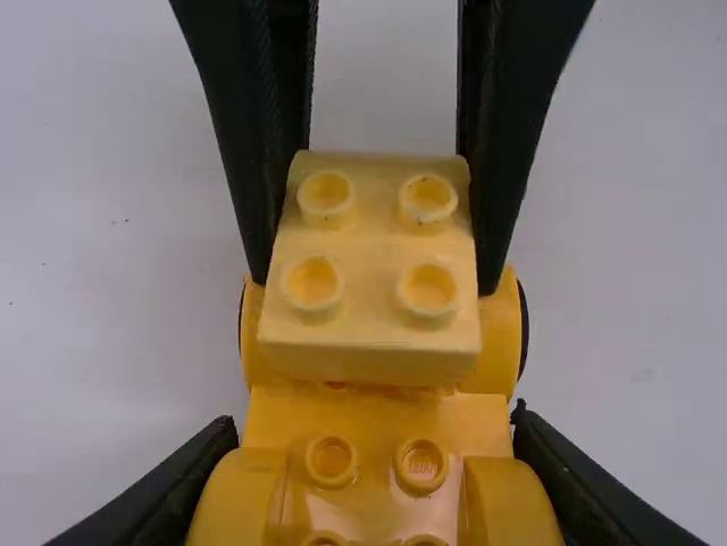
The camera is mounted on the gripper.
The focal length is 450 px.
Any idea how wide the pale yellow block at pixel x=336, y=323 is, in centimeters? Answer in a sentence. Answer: From the image, the width of the pale yellow block at pixel x=336, y=323 is estimated at 3.3 centimeters.
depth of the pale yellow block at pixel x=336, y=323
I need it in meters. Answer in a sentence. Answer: The distance between the lens and the pale yellow block at pixel x=336, y=323 is 0.066 meters.
